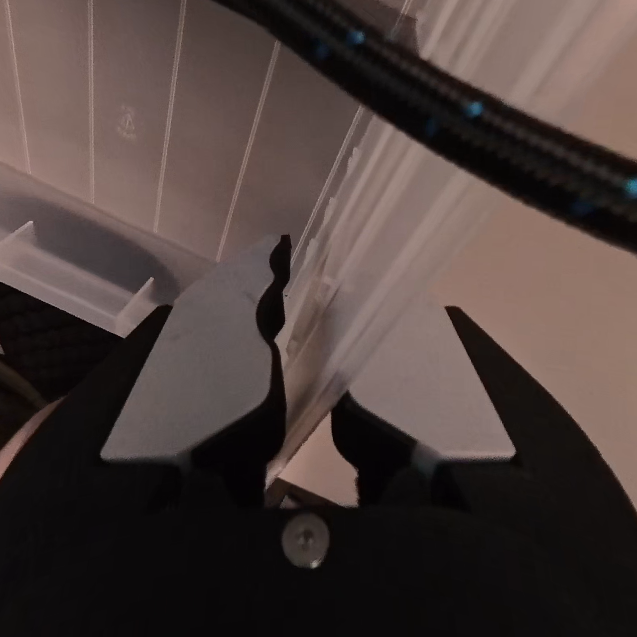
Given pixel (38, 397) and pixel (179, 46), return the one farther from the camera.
Pixel (38, 397).
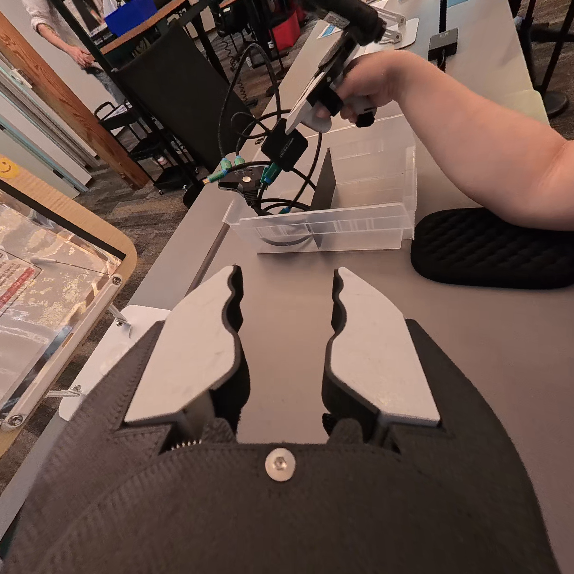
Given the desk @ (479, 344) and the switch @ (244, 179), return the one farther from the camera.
The switch.
